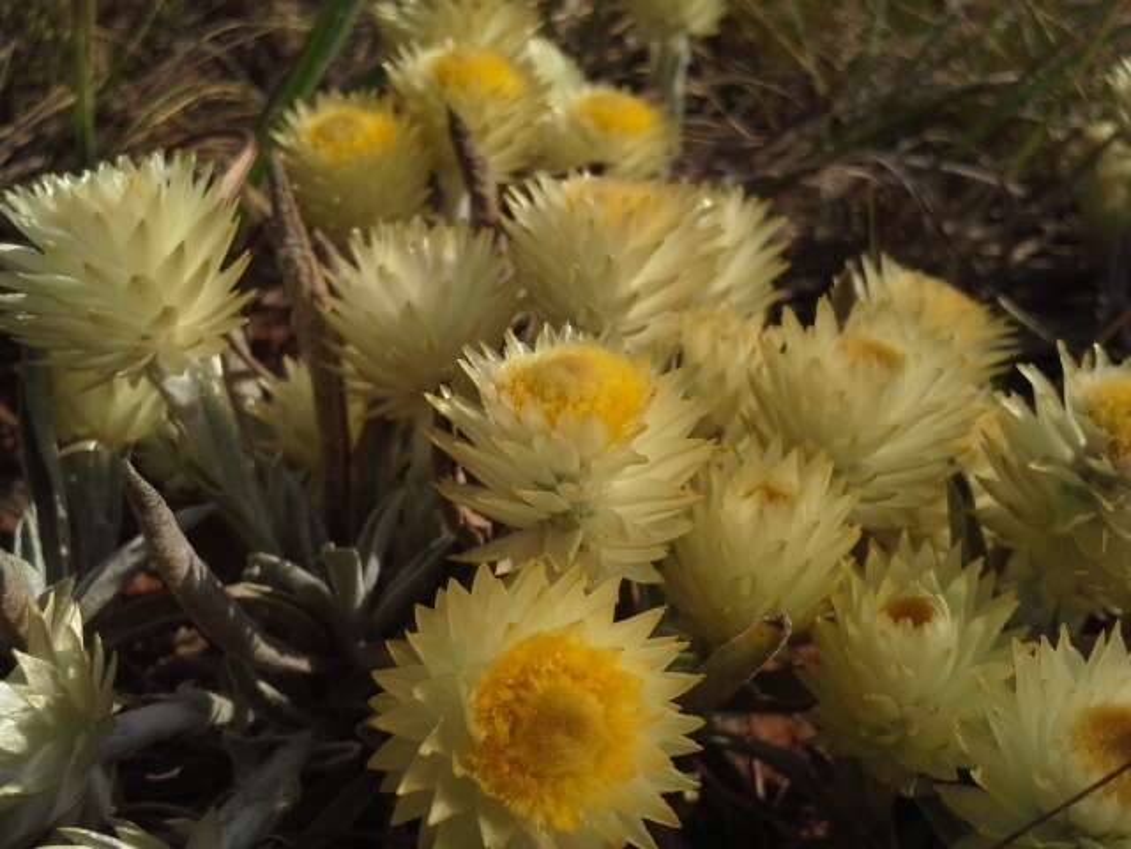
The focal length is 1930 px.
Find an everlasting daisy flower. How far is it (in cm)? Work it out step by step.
Location: (575, 453)
Edges: (444, 393), (684, 520)
Span in the image = sqrt((684 - 444)^2 + (520 - 393)^2) = 272 px
Actual span: about 2.4 cm
Distance from the camera = focal length * actual span / span in the image = 1930 * 2.4 / 272 = 17.0 cm
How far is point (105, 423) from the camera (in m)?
0.21
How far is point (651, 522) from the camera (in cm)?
17.3
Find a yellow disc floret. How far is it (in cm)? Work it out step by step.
Location: (555, 727)
Edges: (532, 819), (580, 637)
Span in the image = sqrt((580 - 532)^2 + (819 - 637)^2) = 188 px
Actual span: about 1.5 cm
Distance from the camera = focal length * actual span / span in the image = 1930 * 1.5 / 188 = 15.4 cm
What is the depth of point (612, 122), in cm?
23.7
